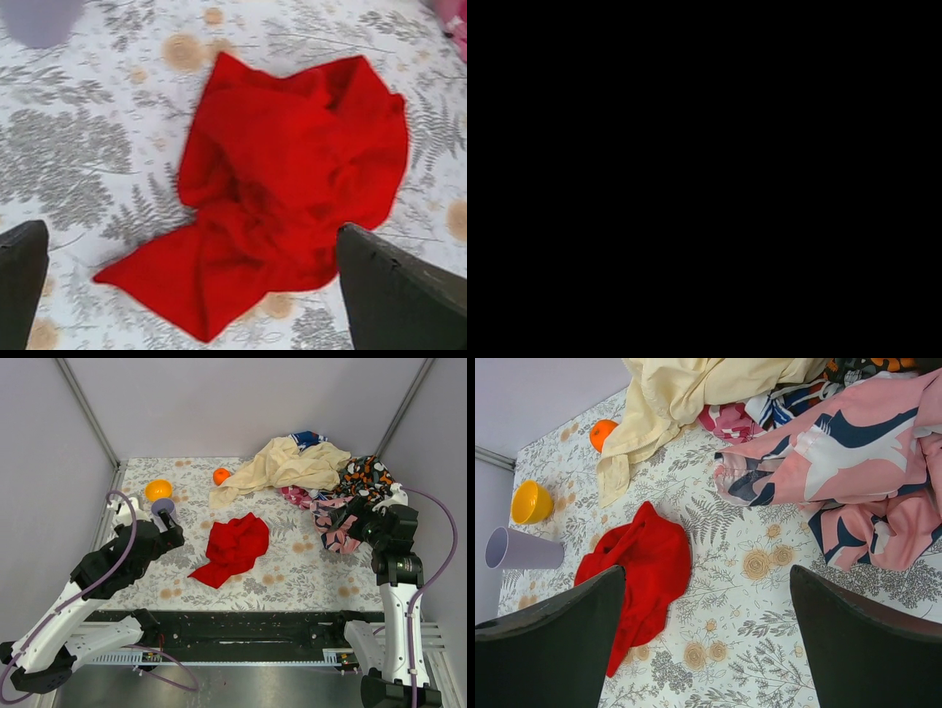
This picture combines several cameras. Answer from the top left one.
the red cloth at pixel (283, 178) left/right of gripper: Right
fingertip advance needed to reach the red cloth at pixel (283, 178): 166 mm
